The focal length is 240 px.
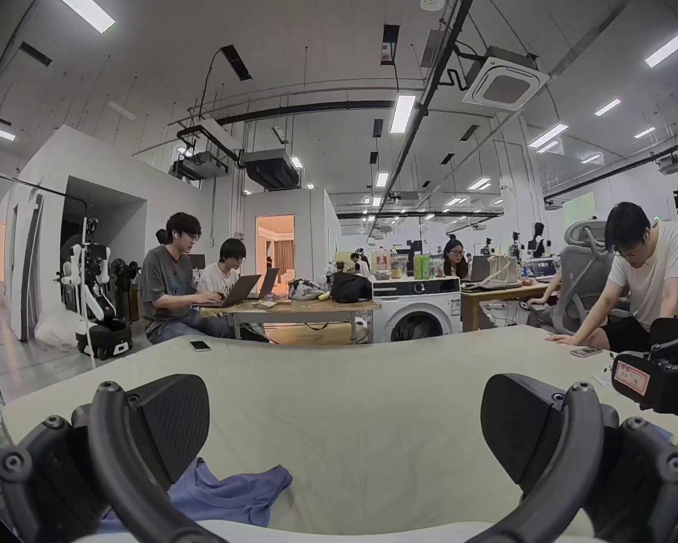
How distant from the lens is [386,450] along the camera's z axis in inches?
16.27

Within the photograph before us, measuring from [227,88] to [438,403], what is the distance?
21.578ft

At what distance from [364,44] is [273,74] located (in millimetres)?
2069

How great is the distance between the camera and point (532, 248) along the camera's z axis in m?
3.368

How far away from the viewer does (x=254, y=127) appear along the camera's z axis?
5858 millimetres

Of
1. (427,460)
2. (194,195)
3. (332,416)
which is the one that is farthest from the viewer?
(194,195)

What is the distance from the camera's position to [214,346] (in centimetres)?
107.5

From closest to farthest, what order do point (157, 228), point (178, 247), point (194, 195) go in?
point (178, 247) < point (157, 228) < point (194, 195)

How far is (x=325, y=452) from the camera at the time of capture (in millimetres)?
413

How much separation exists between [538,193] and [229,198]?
851.8 centimetres

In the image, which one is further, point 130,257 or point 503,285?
point 130,257

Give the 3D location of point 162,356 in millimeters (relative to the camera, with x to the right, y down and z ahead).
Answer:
(-750, 375, 831)

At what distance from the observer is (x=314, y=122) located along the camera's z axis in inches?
237.57

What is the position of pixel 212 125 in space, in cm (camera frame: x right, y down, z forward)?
(-221.9, -250.2, 337.4)

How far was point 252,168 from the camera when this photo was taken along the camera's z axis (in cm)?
517.5

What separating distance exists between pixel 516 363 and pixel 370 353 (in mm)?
619

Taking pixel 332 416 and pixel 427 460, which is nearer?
pixel 427 460

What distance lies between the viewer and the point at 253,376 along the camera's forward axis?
78.6cm

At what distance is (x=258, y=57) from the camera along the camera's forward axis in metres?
3.498

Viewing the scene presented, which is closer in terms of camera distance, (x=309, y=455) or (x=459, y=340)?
(x=309, y=455)

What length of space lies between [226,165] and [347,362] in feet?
20.705

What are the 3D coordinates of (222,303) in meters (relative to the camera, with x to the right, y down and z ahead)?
(-0.660, 0.187, 1.279)

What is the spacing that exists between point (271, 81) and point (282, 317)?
5.430m
